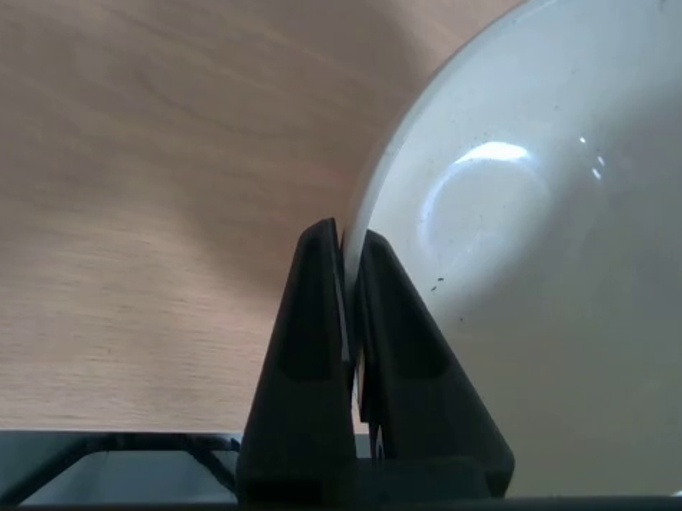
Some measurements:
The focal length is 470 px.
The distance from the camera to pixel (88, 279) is 12.5 centimeters.
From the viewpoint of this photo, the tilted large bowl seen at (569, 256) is 17.6 centimeters away.
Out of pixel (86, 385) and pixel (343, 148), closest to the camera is pixel (86, 385).
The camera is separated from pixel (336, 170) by 18.0 centimeters.
